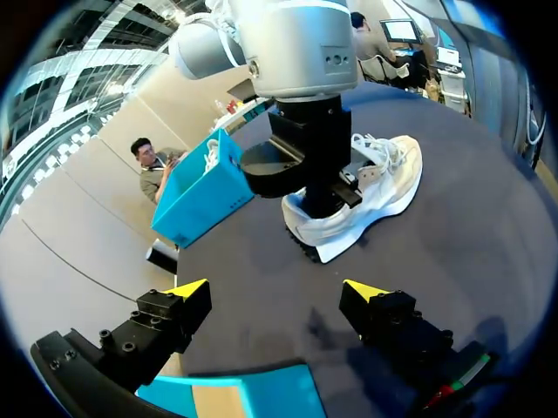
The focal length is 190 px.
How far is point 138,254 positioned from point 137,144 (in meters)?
1.060

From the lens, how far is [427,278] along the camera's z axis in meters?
0.182

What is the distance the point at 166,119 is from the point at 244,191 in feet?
8.184

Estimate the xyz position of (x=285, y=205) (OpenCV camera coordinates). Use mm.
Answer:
(11, -11, 240)

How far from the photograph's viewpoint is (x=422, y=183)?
0.842ft

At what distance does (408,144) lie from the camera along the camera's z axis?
239 mm

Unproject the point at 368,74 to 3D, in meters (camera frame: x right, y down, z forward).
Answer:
(1.073, -1.639, 1.505)

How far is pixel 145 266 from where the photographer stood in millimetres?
1411

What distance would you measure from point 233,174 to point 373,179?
0.335 meters

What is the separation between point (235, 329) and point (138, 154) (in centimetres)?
174.6

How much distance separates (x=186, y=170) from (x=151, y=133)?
2.050 metres

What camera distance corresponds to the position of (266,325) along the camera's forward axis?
27.4 centimetres

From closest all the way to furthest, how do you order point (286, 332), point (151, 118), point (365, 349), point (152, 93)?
1. point (365, 349)
2. point (286, 332)
3. point (152, 93)
4. point (151, 118)

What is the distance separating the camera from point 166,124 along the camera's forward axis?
2.086 m

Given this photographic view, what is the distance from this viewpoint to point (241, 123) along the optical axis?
2010 mm

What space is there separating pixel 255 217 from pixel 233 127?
2.052 meters

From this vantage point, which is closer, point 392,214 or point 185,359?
point 392,214

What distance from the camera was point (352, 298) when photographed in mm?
87

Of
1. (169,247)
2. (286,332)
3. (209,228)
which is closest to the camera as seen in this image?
(286,332)

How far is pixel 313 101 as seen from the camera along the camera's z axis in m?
0.125

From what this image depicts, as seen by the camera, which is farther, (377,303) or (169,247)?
(169,247)

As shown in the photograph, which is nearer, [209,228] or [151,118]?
[209,228]

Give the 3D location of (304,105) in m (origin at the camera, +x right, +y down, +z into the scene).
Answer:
(0.022, -0.087, 0.129)
